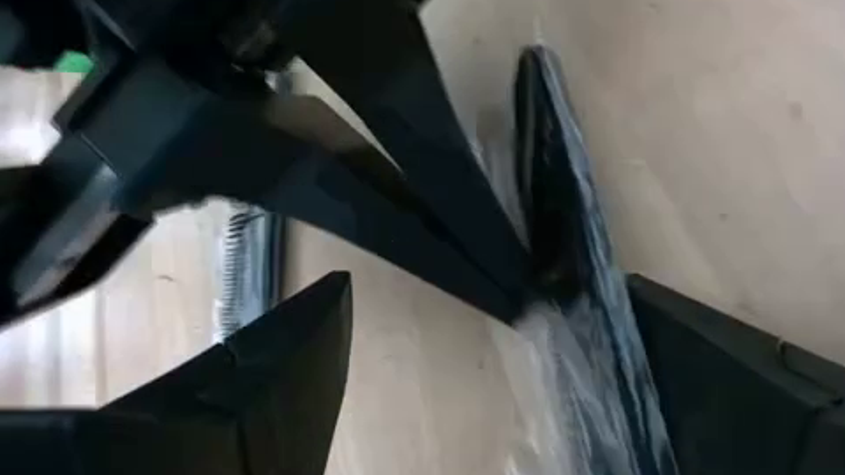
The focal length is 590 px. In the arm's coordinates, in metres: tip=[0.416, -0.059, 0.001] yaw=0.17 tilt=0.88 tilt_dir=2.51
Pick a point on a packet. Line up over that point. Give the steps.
Packet: pixel (563, 228)
Spot straight below the gripper: (520, 300)
Error right in the image ≈ 0.009 m
Error up in the image ≈ 0.015 m
Image right, in the arm's axes = (cos(yaw), sin(yaw)) = (cos(0.17), sin(0.17)) = (0.986, 0.169)
Image up, in the arm's axes = (-sin(yaw), cos(yaw)) = (-0.169, 0.986)
Move = error right × image right + error up × image up = 0.009 × (0.986, 0.169) + 0.015 × (-0.169, 0.986) = (0.006, 0.016) m
New position = tip + move = (0.416, -0.059) + (0.006, 0.016) = (0.422, -0.043) m
Distance to move = √(0.006² + 0.016²) = 0.017 m
Lined up before the move (within 0.02 m)? 0.017 < 0.02, so yes
